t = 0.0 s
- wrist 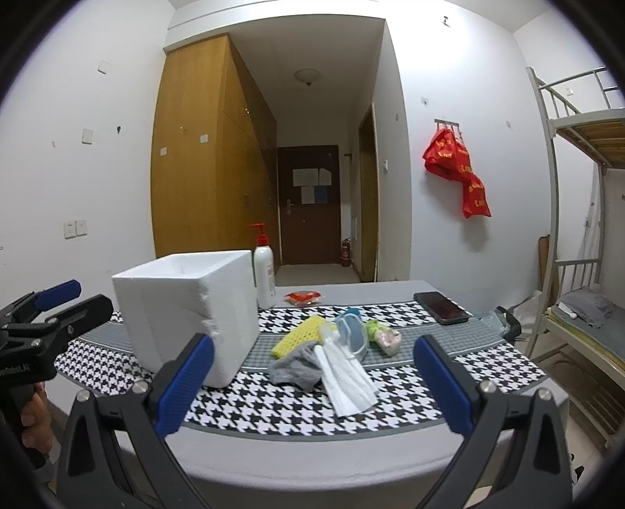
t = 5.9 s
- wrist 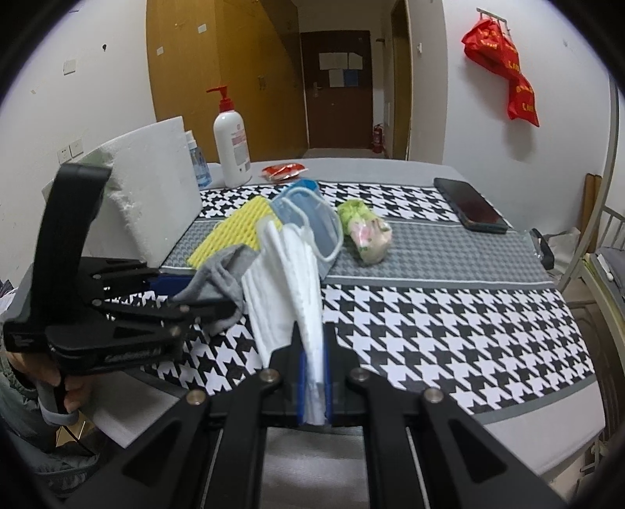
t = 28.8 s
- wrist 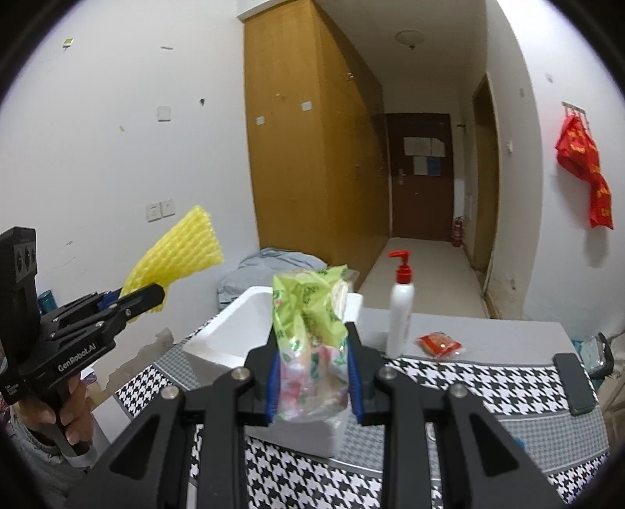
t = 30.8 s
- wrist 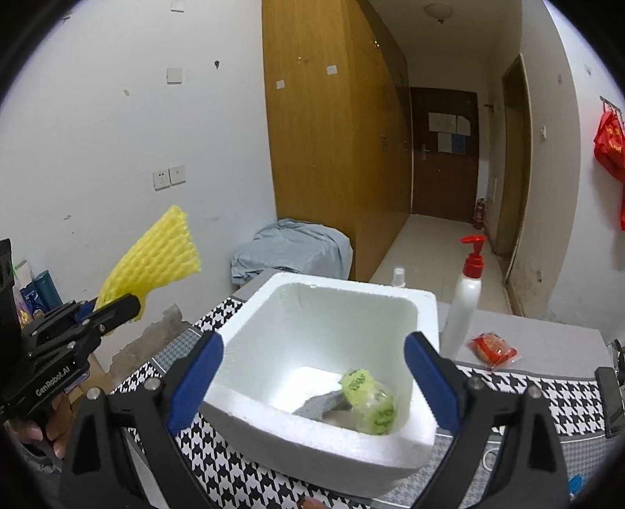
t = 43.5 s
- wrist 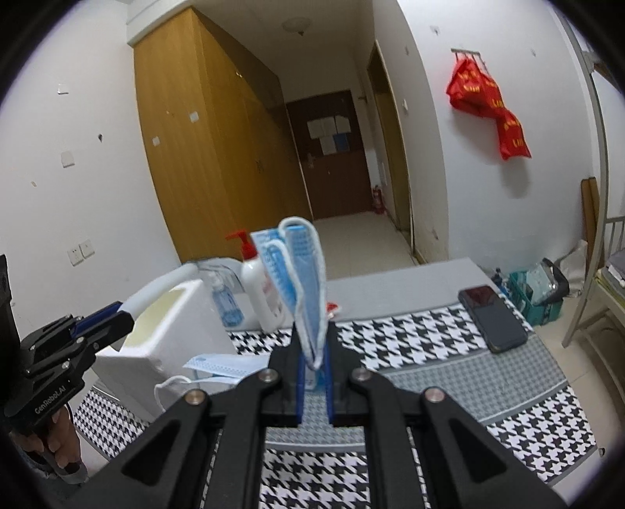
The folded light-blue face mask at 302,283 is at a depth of ten centimetres.
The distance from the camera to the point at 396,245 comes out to two hundred forty-seven centimetres.
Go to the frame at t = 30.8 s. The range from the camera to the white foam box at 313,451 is ten centimetres.
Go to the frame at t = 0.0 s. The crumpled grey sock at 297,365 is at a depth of thirty centimetres.
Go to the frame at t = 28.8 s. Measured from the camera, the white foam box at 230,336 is thirty centimetres away.
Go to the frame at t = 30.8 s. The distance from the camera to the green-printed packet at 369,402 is nineteen centimetres.
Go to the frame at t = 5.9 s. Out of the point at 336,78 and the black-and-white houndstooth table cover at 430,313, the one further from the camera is the point at 336,78.
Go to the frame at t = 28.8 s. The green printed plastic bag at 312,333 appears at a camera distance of eleven centimetres.
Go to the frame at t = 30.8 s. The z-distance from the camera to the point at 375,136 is one hundred fifty-three centimetres.
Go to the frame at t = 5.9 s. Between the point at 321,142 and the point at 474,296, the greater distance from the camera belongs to the point at 321,142.
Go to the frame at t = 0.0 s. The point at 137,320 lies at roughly twenty-seven centimetres from the camera.
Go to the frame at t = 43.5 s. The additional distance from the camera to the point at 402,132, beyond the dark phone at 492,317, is one hundred thirty-six centimetres.
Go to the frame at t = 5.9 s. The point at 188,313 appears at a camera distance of thirteen centimetres.
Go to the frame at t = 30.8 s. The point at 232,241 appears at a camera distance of one hundred thirty-six centimetres.
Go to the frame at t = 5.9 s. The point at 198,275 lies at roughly sixteen centimetres from the camera.
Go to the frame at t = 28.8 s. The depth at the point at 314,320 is eleven centimetres.
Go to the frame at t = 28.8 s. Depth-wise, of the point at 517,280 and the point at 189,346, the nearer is the point at 189,346.
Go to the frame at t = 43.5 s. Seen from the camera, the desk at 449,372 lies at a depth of twenty-seven centimetres.
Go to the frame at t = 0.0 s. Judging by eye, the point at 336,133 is three hundred sixty-five centimetres from the camera.
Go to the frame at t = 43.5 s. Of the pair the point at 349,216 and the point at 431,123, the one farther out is the point at 349,216.
